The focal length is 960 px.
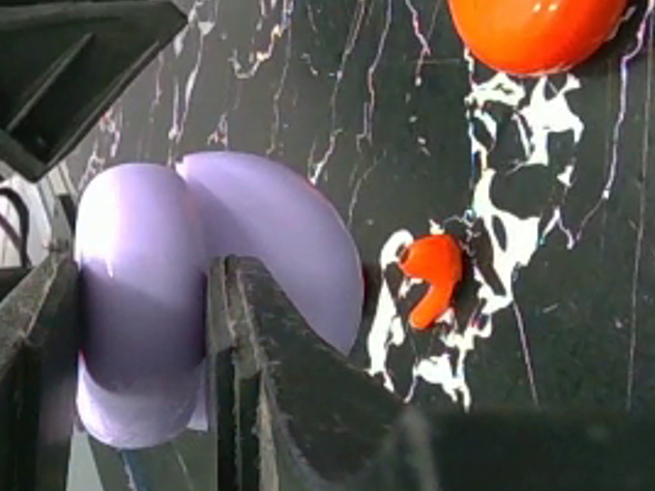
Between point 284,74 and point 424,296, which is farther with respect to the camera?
point 284,74

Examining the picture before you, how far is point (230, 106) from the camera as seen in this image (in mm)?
414

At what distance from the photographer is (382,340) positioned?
12.29 inches

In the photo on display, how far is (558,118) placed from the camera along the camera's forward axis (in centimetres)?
23.6

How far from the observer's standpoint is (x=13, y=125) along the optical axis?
1.125ft

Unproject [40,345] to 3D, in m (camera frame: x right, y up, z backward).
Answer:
(-0.030, -0.011, -0.100)

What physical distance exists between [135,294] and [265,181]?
1.31 inches

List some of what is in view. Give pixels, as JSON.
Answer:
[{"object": "open lavender charging case", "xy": [272, 247]}]

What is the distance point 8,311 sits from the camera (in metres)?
0.111

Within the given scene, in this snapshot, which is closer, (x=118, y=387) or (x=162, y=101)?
(x=118, y=387)

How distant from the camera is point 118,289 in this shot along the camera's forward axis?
0.138 m

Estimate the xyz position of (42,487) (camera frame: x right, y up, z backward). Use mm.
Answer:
(-30, -26, -102)

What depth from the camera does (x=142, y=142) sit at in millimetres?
528

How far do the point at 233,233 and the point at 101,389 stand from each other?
0.105 ft

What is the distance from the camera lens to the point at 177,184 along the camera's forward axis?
0.489ft

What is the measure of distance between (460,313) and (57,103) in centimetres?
17.2

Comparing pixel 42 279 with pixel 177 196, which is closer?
pixel 42 279

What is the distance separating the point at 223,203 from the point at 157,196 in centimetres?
1.4
